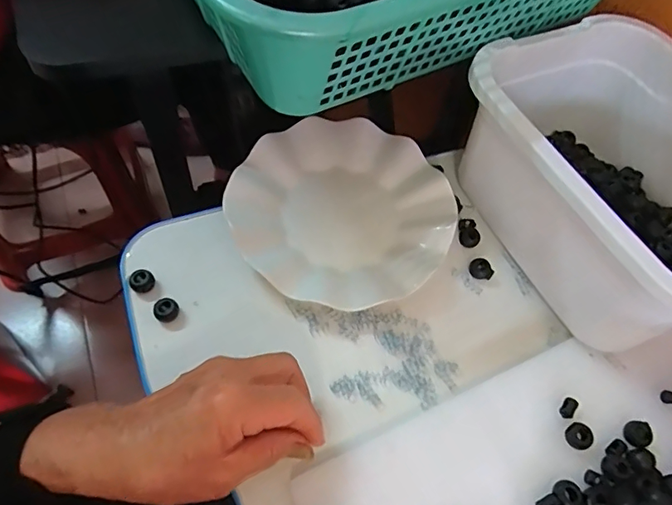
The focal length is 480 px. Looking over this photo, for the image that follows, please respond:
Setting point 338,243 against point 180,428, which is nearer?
point 180,428

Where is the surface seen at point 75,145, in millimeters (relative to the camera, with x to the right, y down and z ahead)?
(-443, -181, 824)

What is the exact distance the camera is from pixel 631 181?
0.437 metres

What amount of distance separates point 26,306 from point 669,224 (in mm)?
1141

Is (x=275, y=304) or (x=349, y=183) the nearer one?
(x=275, y=304)

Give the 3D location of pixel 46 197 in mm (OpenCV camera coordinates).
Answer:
(-727, -138, 1214)

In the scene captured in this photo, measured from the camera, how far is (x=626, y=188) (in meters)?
0.432

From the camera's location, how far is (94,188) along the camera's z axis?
1.275 meters

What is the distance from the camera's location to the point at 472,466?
32.7 centimetres

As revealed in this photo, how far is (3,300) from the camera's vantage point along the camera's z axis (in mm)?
1014

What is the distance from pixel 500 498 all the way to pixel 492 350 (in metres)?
0.106

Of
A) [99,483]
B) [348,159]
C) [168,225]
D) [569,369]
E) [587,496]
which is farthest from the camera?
[348,159]

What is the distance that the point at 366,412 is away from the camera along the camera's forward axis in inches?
13.68

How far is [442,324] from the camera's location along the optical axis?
1.262 feet

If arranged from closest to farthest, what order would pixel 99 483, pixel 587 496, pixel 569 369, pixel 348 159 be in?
pixel 99 483 < pixel 587 496 < pixel 569 369 < pixel 348 159

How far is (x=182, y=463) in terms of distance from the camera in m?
0.252

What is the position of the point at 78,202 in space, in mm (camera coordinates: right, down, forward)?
(-685, -133, 1287)

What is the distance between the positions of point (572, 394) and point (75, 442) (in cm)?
32.6

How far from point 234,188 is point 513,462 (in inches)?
11.63

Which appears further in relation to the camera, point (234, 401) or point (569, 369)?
point (569, 369)

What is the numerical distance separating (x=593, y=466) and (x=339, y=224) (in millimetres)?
260

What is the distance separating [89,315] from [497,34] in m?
1.033

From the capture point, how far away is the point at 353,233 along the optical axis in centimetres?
42.0
